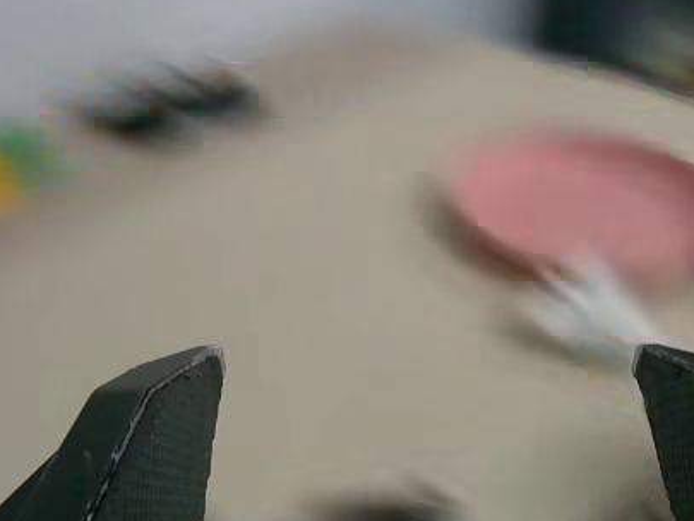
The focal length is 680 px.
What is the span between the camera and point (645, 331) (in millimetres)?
347

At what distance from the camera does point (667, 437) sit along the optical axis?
0.305ft

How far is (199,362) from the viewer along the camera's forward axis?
0.095 meters

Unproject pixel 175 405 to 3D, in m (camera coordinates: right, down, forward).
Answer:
(-0.021, 0.018, 0.083)

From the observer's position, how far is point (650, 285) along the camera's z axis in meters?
0.398

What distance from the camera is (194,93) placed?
0.675 metres

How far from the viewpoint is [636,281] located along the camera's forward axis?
39.4cm

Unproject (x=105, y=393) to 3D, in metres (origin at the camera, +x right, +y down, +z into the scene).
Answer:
(-0.028, 0.015, 0.078)

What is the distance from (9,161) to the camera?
518 mm

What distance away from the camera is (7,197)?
1.697 feet

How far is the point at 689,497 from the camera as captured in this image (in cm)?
8.5

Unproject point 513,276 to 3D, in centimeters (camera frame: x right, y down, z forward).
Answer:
(10.5, 1.0, 42.3)
